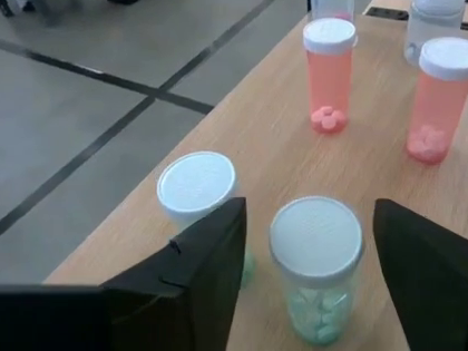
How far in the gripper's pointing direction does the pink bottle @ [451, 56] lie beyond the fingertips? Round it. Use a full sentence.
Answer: Depth-wise, along the approach, the pink bottle @ [451, 56] lies in front of the fingers by 3 in.
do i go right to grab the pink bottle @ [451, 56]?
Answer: yes
